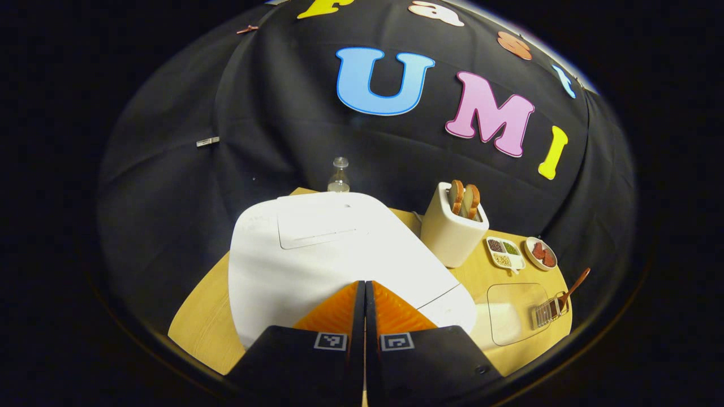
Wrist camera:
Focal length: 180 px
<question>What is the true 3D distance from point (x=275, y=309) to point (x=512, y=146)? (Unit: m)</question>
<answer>0.806 metres.</answer>
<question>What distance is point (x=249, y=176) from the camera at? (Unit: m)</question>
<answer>0.653 metres.</answer>
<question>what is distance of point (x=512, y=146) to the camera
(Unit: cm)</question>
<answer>47.0 centimetres.</answer>
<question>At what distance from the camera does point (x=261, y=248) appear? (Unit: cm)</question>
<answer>18.1 centimetres.</answer>
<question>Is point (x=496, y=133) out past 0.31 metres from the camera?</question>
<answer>Yes.</answer>
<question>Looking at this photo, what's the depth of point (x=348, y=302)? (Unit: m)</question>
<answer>0.112 metres.</answer>
